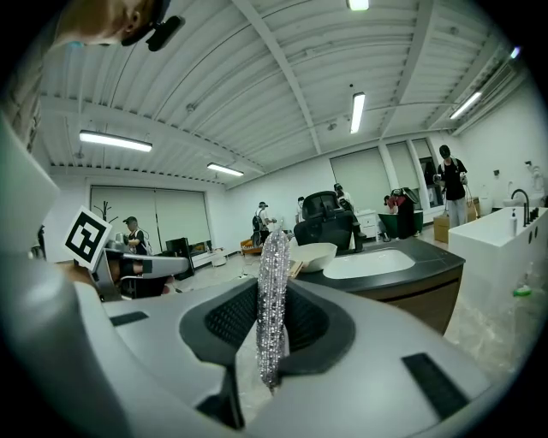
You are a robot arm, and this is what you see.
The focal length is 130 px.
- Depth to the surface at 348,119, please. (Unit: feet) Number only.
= 7.4
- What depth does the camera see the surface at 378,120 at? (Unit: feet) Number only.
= 7.3
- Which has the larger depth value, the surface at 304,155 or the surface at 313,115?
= surface at 304,155
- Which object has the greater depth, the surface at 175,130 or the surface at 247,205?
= surface at 247,205
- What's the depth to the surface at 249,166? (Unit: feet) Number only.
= 11.9
